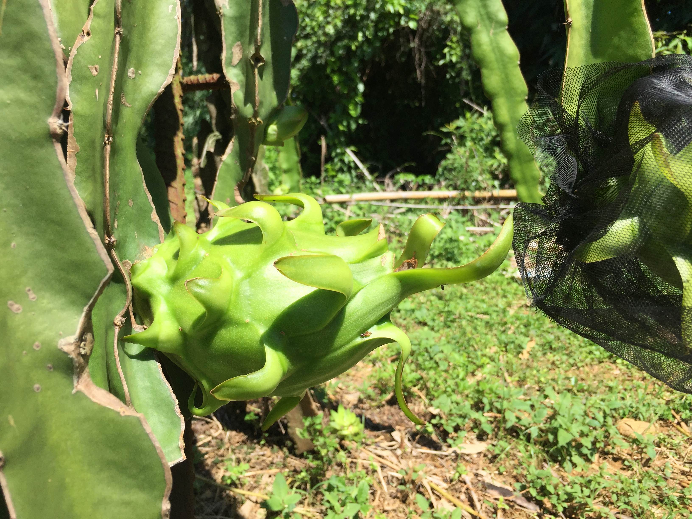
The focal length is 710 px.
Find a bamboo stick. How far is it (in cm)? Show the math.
Pixel: (419, 196)
Edges: (324, 197), (515, 193)
Size in pixels = √((515 − 324)² + (197 − 193)²) = 191 px
Real size ≈ 90.0 cm
Distance from the camera = focal length × real size ÷ size in pixels = 710 × 90.0 ÷ 191 = 334.6 cm
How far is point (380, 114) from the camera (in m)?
4.368
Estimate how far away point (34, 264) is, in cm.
121.3
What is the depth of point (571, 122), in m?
1.426
